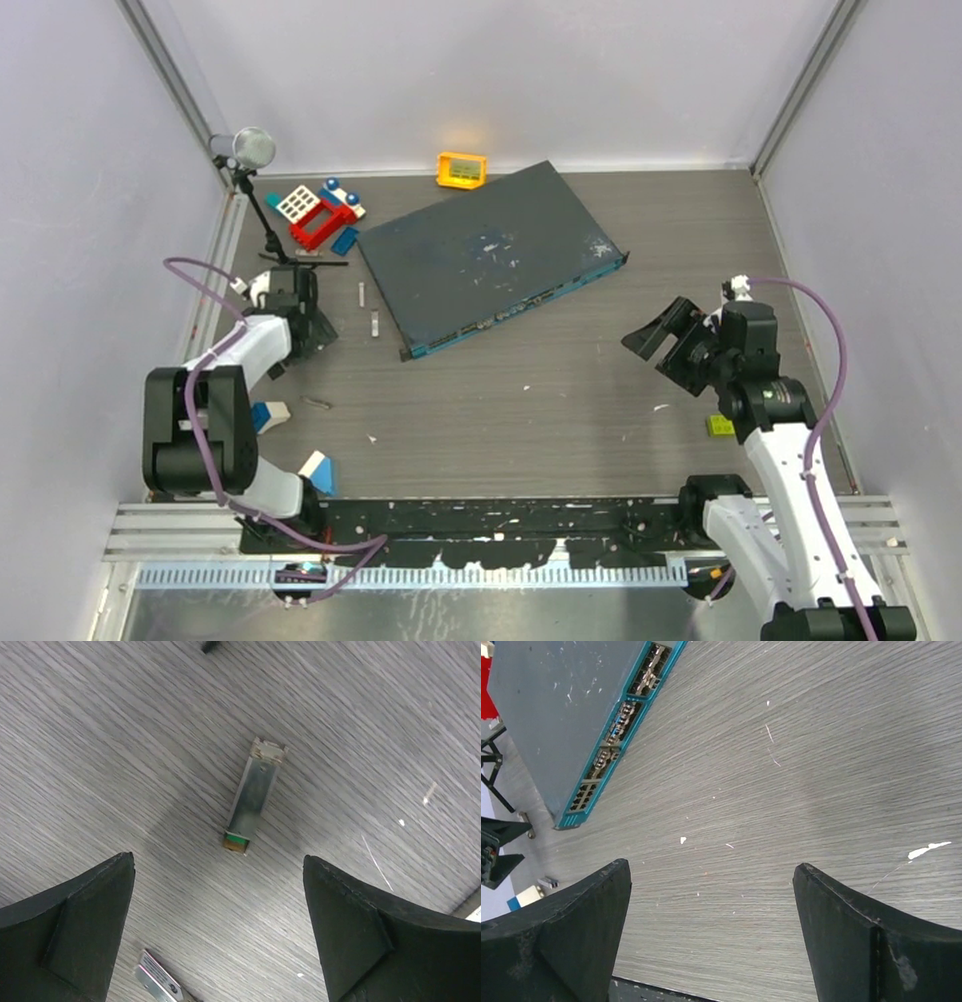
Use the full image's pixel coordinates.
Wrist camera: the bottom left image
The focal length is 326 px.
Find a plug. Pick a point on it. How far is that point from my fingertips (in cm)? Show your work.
Where the fingertips would meet: pixel (217, 862), depth ~ 14.9 cm
Plug: pixel (252, 795), depth ~ 14.2 cm
Ahead = object depth - fingertip depth = 14.2 - 14.9 = -0.7 cm
Right of the fingertips ~ 1.6 cm
Down from the fingertips ~ -3.0 cm
Distance = sqrt(ahead**2 + right**2 + down**2) = sqrt((-0.7)**2 + 1.6**2 + (-3.0)**2) = 3.5 cm
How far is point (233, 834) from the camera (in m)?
0.150
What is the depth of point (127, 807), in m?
0.156
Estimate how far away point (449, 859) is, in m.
0.160
